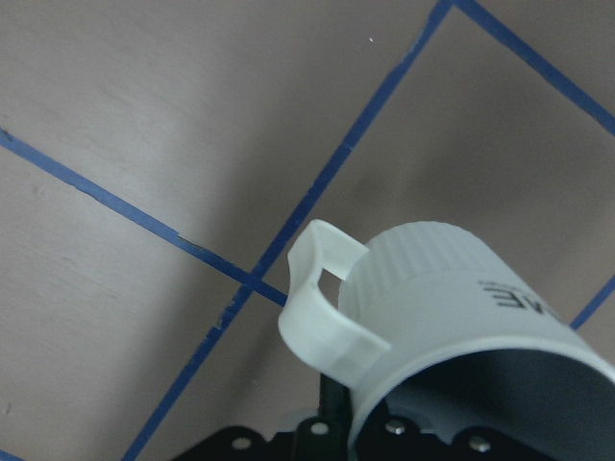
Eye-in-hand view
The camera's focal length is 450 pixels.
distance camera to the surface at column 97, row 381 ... 35 cm
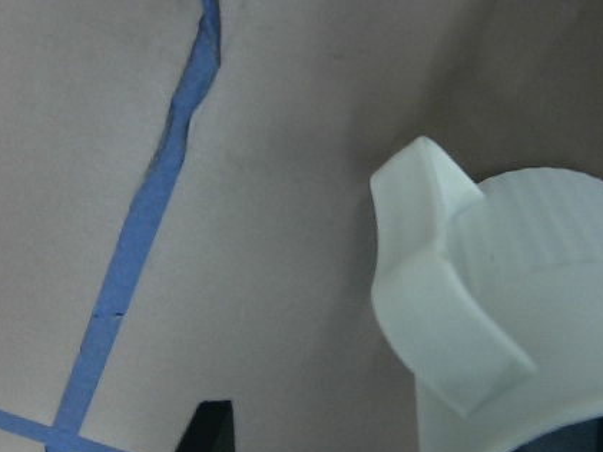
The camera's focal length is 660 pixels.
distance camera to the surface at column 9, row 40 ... 19 cm
